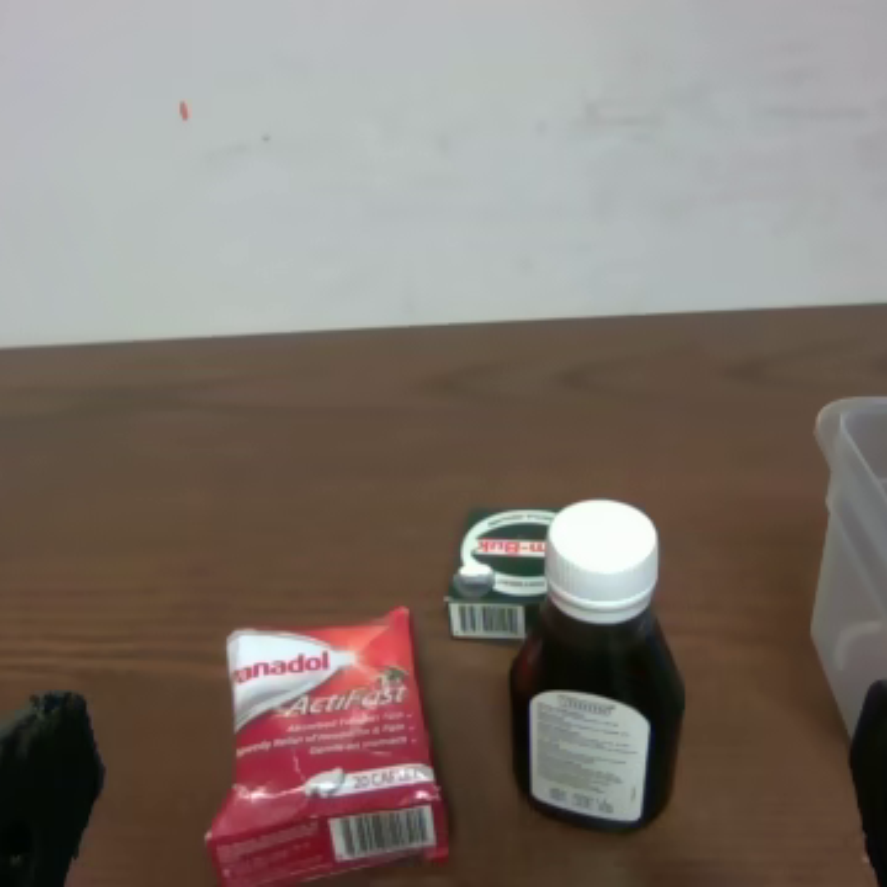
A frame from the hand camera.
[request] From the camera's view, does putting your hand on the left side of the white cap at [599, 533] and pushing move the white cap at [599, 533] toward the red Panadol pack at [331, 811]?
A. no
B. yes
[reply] A
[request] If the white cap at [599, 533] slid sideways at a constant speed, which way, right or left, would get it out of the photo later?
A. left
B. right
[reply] A
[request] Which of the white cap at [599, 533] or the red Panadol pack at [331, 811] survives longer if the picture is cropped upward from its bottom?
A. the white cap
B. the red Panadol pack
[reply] A
